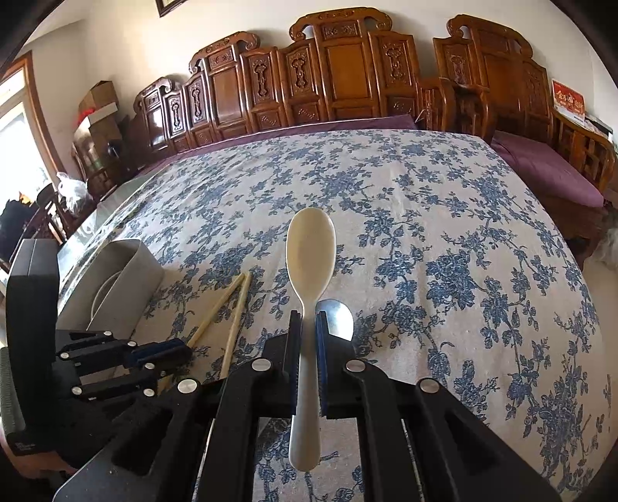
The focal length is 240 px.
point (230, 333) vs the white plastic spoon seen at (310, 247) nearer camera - The white plastic spoon seen at (310, 247).
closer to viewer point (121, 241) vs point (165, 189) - Point (121, 241).
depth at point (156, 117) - 1290 mm.
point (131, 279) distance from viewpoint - 211 mm.
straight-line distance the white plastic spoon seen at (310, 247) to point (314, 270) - 16 mm.
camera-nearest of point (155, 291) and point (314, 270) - Point (314, 270).
